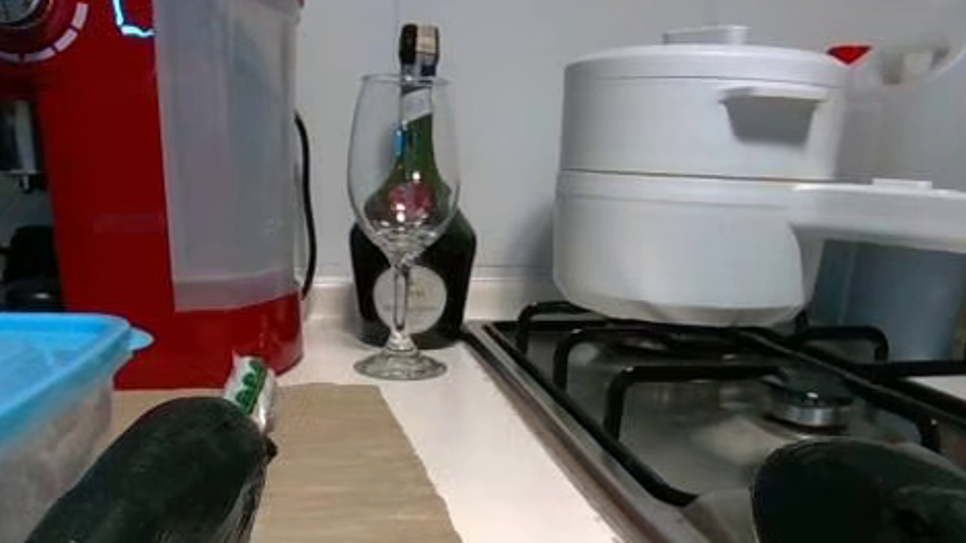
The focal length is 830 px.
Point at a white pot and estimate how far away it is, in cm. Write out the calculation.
Location: (679, 110)
Endpoints: (566, 96), (843, 110)
Size in the image = √((843 − 566)² + (110 − 96)²) = 277 px
True size ≈ 17.2 cm
Depth = focal length × true size ÷ size in the image = 830 × 17.2 ÷ 277 = 51.5 cm
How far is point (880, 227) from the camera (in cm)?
47.5
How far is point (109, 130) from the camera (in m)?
0.459
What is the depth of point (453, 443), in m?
0.434
